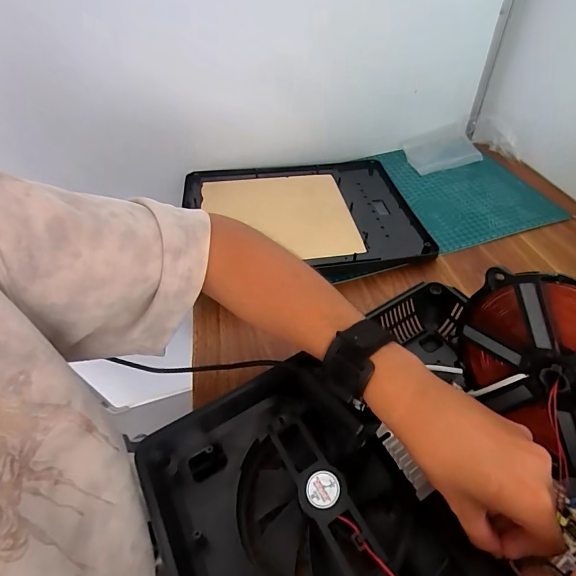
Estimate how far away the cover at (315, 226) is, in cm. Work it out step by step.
Edge pixels: (182, 206), (399, 192)
True size: about 34.1 cm
Size in the image = sqrt((399 - 182)^2 + (206 - 192)^2) = 217 px
Focal length: about 380 px
Depth = focal length * true size / size in the image = 380 * 34.1 / 217 = 59.7 cm
